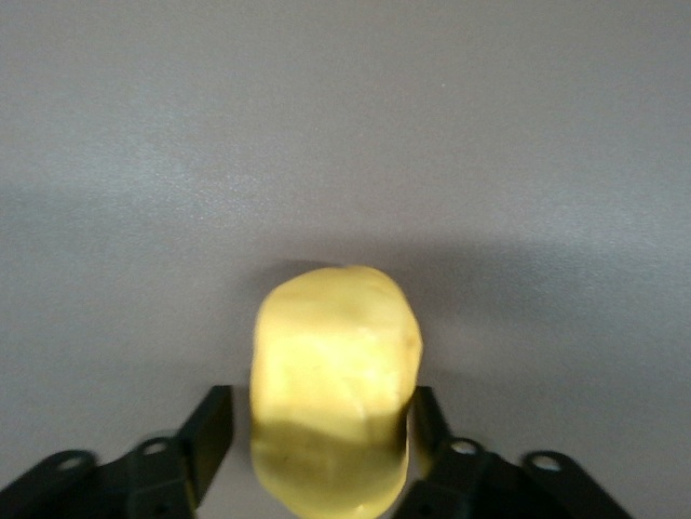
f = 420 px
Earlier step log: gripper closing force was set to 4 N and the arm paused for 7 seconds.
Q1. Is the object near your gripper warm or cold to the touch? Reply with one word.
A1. Unknown

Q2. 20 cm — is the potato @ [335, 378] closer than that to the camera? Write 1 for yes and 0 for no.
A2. 1

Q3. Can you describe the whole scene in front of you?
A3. Your two black gripper fingers reach in from the bottom corners, with a lumpy, oblong yellow object between them. Behind it is a plain grey surface with soft shadows and faint patches of reflected light. Nothing else is lying on the surface.

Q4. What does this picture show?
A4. A smooth, rounded yellow object sits between two black gripper fingers above a plain grey surface.

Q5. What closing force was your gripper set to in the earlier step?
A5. It was set to 4 N.

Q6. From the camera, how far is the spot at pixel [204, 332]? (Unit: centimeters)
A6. Approx. 16.7 cm

